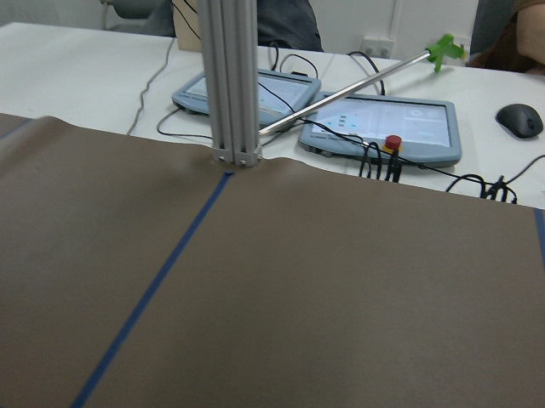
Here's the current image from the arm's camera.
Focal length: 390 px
From the viewpoint of this photo, pixel <462, 338> is 14.1 inches away.
distance from pixel <462, 338> to pixel <133, 232> is roughly 13.9 inches
Compared with pixel <270, 231>, pixel <523, 116> is farther from the lens by 10.6 inches.
